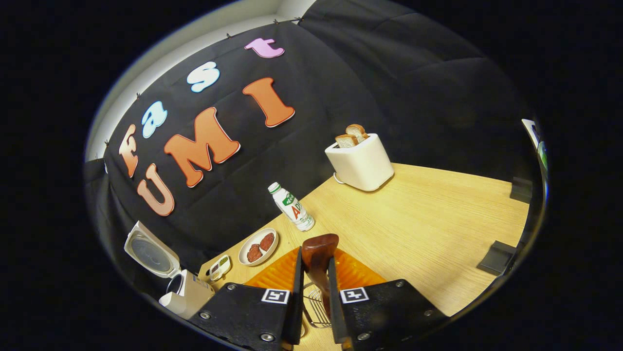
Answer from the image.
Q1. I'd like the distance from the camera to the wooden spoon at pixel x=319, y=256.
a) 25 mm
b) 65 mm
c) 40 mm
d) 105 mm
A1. d

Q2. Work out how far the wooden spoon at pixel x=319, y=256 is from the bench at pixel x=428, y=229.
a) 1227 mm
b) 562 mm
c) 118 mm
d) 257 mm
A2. d

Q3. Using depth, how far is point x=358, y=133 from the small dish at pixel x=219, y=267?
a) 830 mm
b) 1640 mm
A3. a

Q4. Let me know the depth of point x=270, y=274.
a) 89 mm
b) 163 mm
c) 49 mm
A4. a

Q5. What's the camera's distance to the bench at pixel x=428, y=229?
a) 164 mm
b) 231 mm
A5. b

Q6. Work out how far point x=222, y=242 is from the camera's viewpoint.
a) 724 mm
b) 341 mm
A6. a

